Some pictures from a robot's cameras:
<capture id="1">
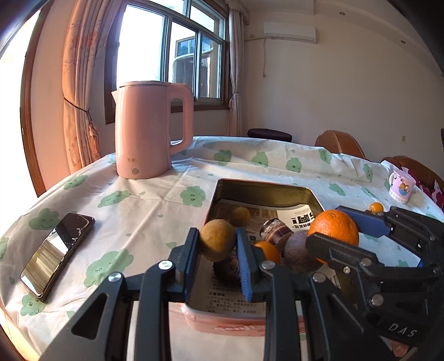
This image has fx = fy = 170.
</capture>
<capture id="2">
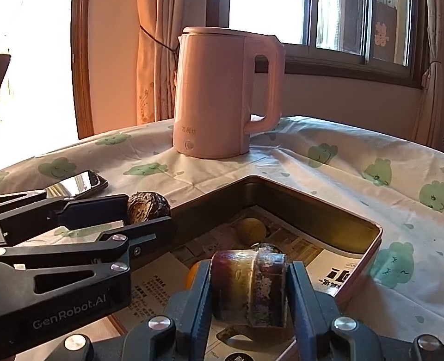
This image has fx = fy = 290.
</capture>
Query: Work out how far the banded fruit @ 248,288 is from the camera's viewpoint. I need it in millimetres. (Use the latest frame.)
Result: 100
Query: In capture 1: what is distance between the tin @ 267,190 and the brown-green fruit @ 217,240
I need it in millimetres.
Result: 172
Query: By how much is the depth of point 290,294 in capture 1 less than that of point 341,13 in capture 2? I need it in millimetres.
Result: 1369
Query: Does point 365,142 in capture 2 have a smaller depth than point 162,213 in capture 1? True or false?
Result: false
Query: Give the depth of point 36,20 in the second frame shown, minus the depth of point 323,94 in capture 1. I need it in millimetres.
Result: -995
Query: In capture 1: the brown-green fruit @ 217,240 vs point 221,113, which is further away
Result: point 221,113
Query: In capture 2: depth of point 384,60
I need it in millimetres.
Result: 1697
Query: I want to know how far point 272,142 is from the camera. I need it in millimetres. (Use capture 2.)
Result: 500
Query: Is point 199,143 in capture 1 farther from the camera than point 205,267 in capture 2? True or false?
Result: true
